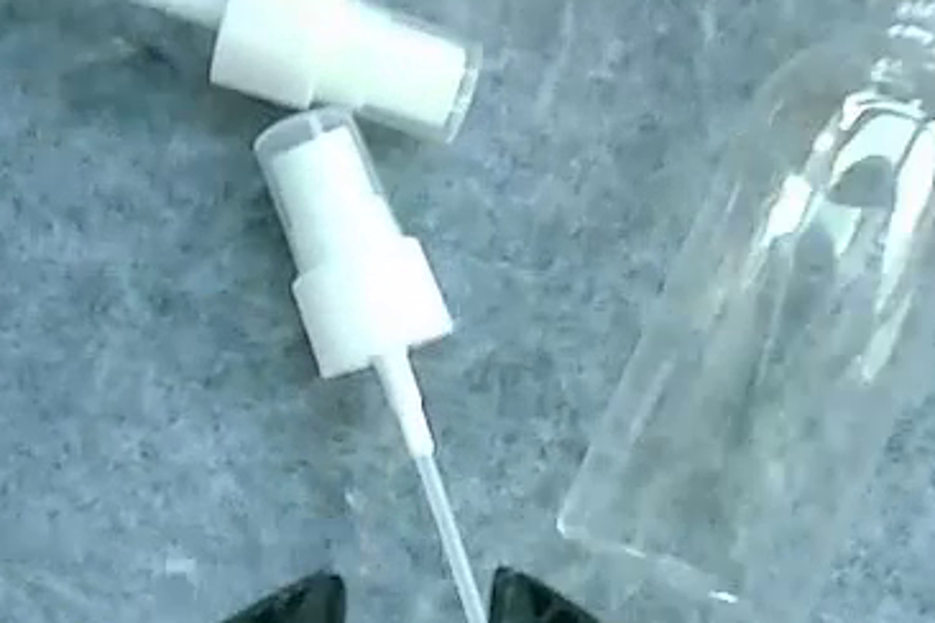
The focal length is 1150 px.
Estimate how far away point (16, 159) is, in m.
0.191
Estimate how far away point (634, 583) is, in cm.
20.2
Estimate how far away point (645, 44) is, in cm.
20.6
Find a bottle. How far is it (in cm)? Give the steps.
Position in the image: (772, 371)
Edges: (699, 224), (929, 328)
Apparent span = √((929 − 699)² + (328 − 224)²) = 252 px
Actual span ≈ 4.7 cm
Depth = focal length × actual span ÷ apparent span = 1150 × 4.7 ÷ 252 = 21.4 cm
